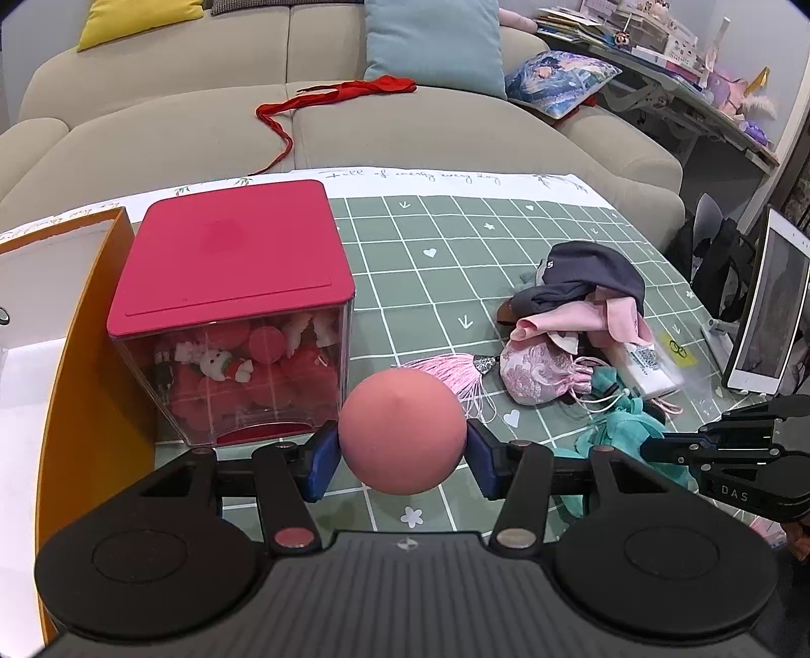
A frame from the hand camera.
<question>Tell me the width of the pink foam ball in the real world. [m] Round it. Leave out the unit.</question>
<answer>0.05</answer>
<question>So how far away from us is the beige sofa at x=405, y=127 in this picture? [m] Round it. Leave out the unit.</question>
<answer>0.64</answer>
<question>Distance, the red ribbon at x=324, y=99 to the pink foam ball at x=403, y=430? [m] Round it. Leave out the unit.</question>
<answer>0.78</answer>
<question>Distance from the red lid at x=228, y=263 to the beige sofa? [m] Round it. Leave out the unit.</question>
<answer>0.61</answer>
